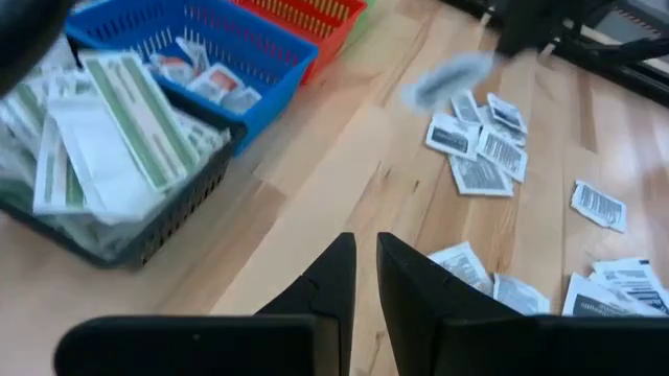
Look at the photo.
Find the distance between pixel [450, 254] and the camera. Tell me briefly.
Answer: In this image, the depth of pixel [450, 254] is roughly 0.257 m.
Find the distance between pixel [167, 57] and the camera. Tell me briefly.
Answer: In this image, the depth of pixel [167, 57] is roughly 0.293 m.
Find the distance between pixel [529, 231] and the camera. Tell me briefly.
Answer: In this image, the depth of pixel [529, 231] is roughly 0.293 m.
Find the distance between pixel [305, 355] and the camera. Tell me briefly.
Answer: In this image, the depth of pixel [305, 355] is roughly 0.036 m.
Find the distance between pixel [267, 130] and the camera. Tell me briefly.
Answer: In this image, the depth of pixel [267, 130] is roughly 0.289 m.
